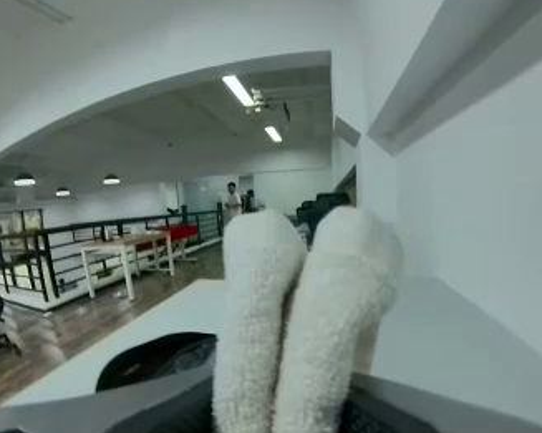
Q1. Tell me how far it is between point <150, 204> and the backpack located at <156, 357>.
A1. It's about 561 cm.

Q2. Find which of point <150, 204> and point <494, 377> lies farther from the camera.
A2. point <150, 204>

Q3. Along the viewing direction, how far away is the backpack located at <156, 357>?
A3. About 39 cm from the camera.

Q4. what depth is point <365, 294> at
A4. It's 7 cm away.

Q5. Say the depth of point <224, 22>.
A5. Point <224, 22> sits about 175 cm away.

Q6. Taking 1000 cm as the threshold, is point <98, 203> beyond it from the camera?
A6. No.

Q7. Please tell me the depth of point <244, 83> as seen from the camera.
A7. 371 cm from the camera.

